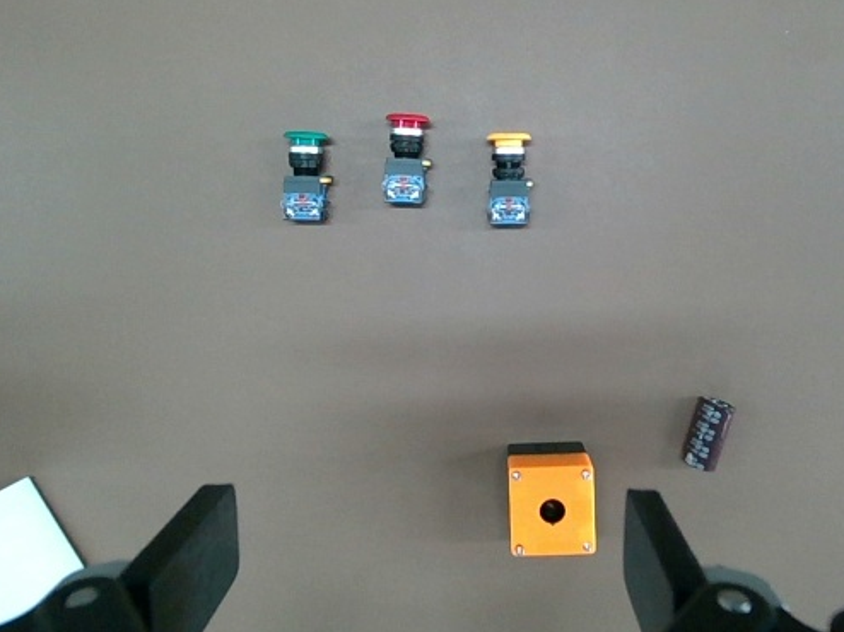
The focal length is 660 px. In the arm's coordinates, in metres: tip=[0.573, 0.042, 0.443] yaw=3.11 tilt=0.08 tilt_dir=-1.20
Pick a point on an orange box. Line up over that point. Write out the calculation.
Orange box: pixel (550, 475)
Where the gripper would land: (481, 311)
Error right in the picture ≈ 0.059 m
Error up in the picture ≈ -0.133 m
Picture right, in the arm's axes = (cos(yaw), sin(yaw)) = (cos(3.11), sin(3.11)) = (-1.000, 0.032)
Picture up, in the arm's axes = (-sin(yaw), cos(yaw)) = (-0.032, -1.000)
Move = error right × picture right + error up × picture up = 0.059 × (-1.000, 0.032) + (-0.133) × (-0.032, -1.000) = (-0.055, 0.135) m
Target = tip + move = (0.573, 0.042) + (-0.055, 0.135) = (0.518, 0.177) m
Length of the move = √((-0.055)² + 0.135²) = 0.146 m
Already lined up (within 0.02 m)? 0.146 ≥ 0.02, so no
